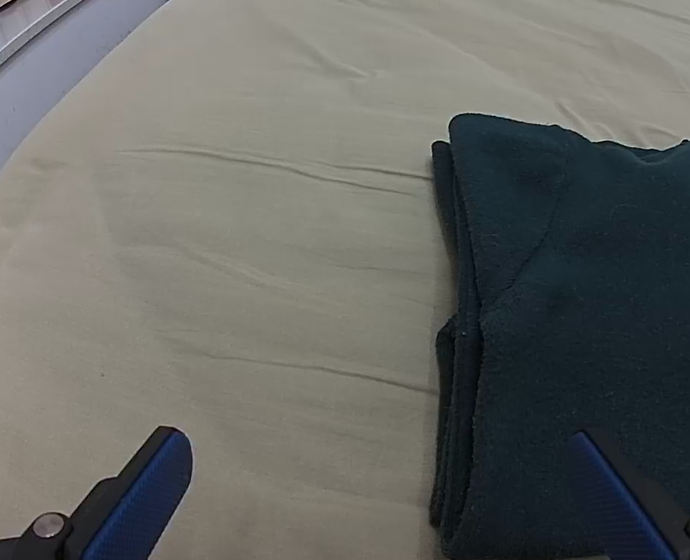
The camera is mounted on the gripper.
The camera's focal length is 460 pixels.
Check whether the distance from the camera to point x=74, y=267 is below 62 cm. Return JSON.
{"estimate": true}
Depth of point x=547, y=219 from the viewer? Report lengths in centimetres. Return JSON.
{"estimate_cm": 23}
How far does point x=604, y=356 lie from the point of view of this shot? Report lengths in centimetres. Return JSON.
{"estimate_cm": 17}
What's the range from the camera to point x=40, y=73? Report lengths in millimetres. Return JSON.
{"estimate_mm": 1171}
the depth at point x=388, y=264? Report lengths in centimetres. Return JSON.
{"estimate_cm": 24}
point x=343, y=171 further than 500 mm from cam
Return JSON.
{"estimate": false}
